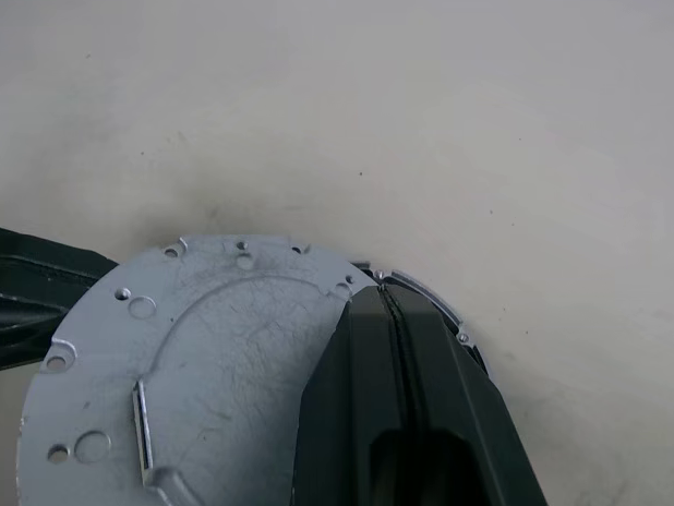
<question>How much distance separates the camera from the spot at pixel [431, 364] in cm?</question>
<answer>6.3 centimeters.</answer>
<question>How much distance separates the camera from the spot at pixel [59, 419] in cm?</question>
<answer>7.5 centimeters.</answer>
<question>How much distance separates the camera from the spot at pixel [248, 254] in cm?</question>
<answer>11.1 centimeters.</answer>
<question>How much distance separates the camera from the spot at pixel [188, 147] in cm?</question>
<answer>22.9 centimeters.</answer>
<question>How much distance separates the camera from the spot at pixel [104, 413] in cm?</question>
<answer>7.7 centimeters.</answer>
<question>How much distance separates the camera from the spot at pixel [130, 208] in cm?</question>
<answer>20.4 centimeters.</answer>
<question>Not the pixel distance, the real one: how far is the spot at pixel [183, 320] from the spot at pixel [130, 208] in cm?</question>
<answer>13.4 centimeters.</answer>
